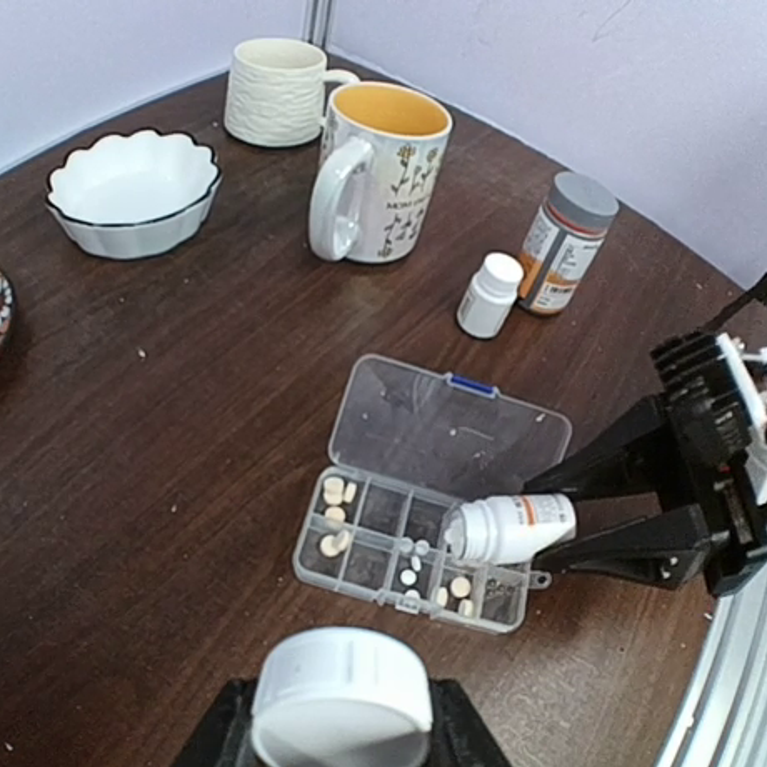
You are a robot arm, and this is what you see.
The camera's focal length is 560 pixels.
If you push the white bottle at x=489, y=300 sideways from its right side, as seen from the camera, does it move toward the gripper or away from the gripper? toward the gripper
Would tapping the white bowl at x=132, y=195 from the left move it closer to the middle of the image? yes
